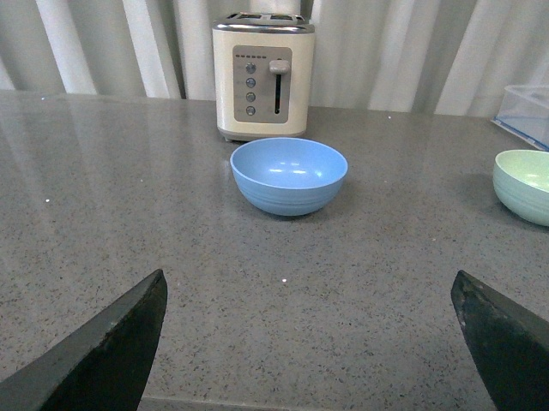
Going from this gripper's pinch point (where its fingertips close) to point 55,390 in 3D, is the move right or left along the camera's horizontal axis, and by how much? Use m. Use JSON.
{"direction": "left", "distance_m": 0.046}

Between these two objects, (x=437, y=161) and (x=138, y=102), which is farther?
(x=138, y=102)

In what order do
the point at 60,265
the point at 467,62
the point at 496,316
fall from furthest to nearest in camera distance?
the point at 467,62, the point at 60,265, the point at 496,316

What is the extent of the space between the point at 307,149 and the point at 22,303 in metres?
0.340

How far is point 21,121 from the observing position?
652mm

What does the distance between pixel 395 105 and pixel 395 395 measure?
690mm

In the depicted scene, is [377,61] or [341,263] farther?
[377,61]

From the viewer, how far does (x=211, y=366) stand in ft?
0.766

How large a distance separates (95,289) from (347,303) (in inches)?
8.46

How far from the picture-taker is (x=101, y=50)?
0.771m

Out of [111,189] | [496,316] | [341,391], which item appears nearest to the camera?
[496,316]

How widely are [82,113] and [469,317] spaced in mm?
798

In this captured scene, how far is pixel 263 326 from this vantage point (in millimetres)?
264

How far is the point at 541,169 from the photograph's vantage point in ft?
1.486

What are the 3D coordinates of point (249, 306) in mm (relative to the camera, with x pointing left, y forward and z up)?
(20, 281, -79)

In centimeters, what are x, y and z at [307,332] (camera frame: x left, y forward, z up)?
(-2.6, 26.1, -9.3)

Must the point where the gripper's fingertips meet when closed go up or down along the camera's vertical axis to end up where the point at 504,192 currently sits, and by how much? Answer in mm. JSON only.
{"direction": "up", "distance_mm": 43}

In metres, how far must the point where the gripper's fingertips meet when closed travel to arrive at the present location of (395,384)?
0.174

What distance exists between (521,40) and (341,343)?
77.3 centimetres

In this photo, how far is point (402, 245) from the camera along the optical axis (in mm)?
358

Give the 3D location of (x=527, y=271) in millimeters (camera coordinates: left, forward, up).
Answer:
(-246, 330, -59)

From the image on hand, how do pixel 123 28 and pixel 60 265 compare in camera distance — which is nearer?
pixel 60 265

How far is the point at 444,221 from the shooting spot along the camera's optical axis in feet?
1.307

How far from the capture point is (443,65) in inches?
29.02

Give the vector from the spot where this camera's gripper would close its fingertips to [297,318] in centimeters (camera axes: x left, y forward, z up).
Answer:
(-0.9, 17.1, -6.5)

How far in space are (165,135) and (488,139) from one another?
60.8 centimetres

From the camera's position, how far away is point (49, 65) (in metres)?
0.798
